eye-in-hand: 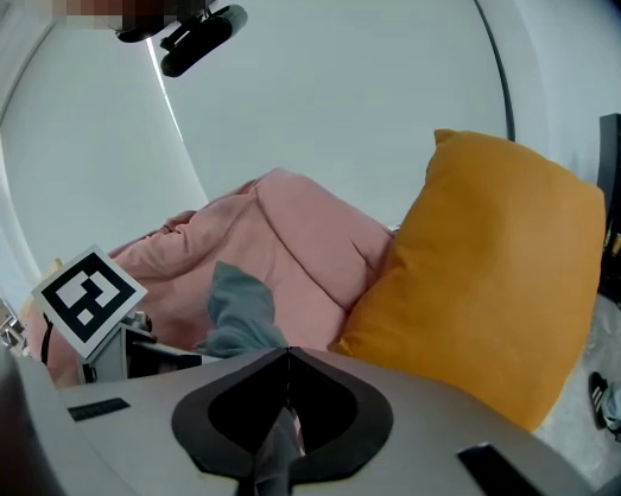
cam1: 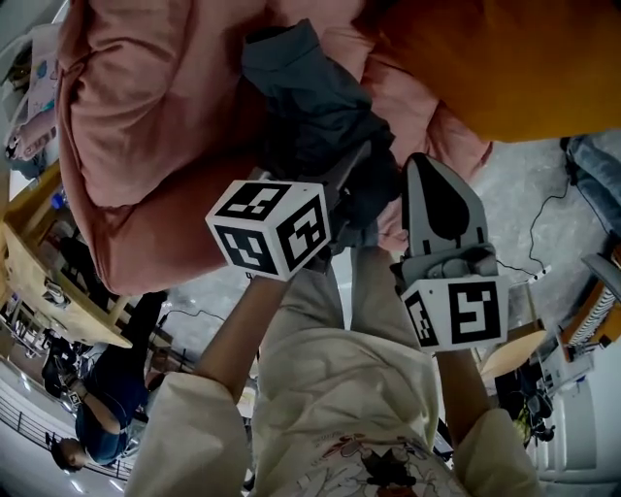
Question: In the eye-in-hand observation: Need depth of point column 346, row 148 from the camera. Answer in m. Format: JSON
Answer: {"estimate_m": 0.633}

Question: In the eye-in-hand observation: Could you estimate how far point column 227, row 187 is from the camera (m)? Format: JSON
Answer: {"estimate_m": 0.633}

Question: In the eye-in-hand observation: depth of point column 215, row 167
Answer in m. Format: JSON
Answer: {"estimate_m": 0.593}

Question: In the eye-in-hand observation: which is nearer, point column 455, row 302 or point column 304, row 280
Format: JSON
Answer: {"estimate": "point column 455, row 302"}

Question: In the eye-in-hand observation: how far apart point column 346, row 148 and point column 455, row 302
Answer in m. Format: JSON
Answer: {"estimate_m": 0.625}

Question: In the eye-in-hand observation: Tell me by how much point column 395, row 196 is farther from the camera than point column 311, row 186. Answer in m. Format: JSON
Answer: {"estimate_m": 0.331}

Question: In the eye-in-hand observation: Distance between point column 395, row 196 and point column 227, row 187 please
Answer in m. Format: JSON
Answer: {"estimate_m": 0.701}

